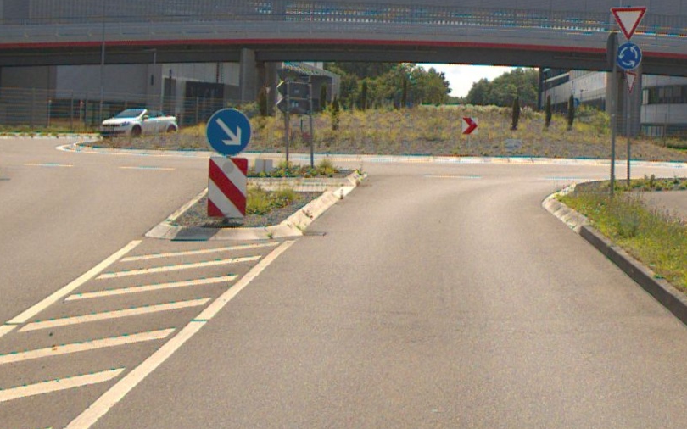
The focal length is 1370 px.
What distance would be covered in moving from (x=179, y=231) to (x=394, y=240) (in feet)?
8.90

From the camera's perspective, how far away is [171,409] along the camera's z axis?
24.0 feet

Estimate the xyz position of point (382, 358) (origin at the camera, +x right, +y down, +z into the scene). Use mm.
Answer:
(258, 871, 8821)

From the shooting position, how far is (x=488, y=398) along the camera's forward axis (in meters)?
7.53

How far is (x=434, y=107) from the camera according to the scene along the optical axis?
57766mm

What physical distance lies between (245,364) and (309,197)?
614 inches

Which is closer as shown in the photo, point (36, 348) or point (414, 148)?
point (36, 348)

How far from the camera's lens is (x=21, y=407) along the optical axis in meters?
7.55

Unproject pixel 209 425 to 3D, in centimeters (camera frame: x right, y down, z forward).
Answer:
(-66, 99, 691)

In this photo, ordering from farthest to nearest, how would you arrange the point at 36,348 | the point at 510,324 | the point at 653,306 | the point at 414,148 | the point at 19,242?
1. the point at 414,148
2. the point at 19,242
3. the point at 653,306
4. the point at 510,324
5. the point at 36,348

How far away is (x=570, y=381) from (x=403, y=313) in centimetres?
313

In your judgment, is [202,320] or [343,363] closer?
[343,363]

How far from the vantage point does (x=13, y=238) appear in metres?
17.6

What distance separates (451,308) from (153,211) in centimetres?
1156

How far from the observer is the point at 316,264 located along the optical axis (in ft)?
47.4

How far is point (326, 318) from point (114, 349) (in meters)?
2.12

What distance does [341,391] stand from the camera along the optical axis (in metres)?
7.78

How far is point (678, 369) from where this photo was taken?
27.8ft

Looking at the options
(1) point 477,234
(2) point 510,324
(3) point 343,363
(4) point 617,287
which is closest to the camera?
(3) point 343,363

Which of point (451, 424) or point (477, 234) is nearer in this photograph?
point (451, 424)

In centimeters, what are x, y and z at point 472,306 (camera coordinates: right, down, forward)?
(107, 72, 1135)

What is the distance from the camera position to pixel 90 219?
20.6 m

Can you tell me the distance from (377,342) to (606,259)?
6.11m
